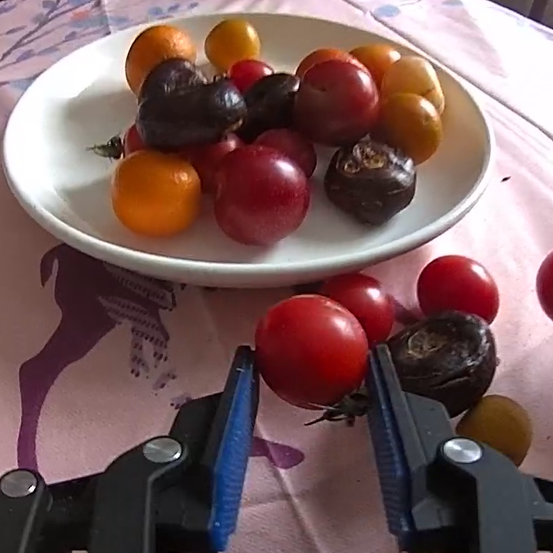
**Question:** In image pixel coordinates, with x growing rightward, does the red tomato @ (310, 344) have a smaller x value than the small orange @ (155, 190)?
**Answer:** No.

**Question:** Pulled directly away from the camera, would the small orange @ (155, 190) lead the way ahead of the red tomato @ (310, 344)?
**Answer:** Yes.

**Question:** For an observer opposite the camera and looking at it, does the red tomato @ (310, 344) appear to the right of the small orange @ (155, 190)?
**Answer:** No.

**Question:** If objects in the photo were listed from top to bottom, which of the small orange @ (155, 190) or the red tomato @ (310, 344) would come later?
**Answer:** The red tomato.

